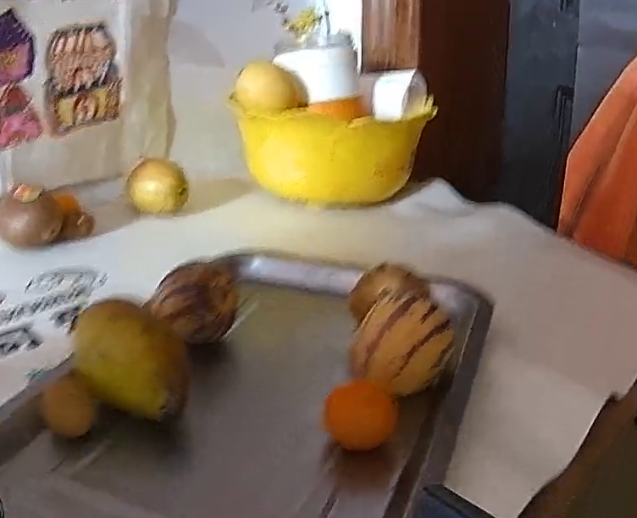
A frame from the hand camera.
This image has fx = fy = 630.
Question: What's the 3D distance the kiwi at (27, 218) to the yellow fruit at (158, 186) in mm?
Answer: It comes to 126 millimetres.

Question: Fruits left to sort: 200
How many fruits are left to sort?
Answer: 200 fruits

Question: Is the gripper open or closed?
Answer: The gripper isn't clearly in view, so I can't tell.

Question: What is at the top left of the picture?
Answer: It is a pale sheet with colourful drawings on it.

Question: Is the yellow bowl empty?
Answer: No, it has things in it.

Question: Relative to the camera, is point (74, 145) farther off than the small brown fruit at (69, 407)? Return a boolean.
Answer: True

